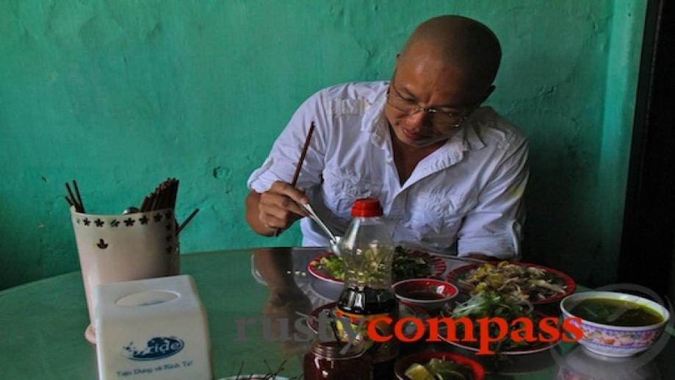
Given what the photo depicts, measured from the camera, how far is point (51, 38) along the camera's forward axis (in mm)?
2053

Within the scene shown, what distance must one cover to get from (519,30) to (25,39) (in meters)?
1.74

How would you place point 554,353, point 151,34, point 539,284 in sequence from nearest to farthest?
point 554,353 < point 539,284 < point 151,34

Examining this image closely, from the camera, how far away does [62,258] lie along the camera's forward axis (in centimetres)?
230

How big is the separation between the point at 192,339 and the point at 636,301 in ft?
2.65

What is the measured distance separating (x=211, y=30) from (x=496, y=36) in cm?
102

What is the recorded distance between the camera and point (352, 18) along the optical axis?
6.90 ft

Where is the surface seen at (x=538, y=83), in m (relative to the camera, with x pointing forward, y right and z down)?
(2.17, 0.74, -0.39)

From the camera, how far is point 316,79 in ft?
7.12

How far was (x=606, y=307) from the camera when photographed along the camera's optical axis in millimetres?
1092

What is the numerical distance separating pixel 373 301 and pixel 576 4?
161 cm

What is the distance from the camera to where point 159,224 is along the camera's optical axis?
1.03 m

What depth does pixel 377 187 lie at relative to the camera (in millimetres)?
2002

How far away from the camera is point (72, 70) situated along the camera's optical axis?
209 centimetres

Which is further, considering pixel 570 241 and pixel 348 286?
pixel 570 241

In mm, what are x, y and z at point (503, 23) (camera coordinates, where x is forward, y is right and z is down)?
(2104, 594, -594)

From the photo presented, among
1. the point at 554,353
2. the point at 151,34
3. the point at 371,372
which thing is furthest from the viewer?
the point at 151,34

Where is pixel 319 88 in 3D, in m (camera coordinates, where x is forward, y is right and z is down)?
(2.18, -0.07, -0.38)

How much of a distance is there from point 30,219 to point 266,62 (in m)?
1.08

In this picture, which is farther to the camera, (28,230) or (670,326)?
(28,230)

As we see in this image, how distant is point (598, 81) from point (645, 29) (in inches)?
9.3

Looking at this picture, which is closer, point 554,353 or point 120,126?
point 554,353

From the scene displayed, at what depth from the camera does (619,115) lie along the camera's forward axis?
6.93 feet
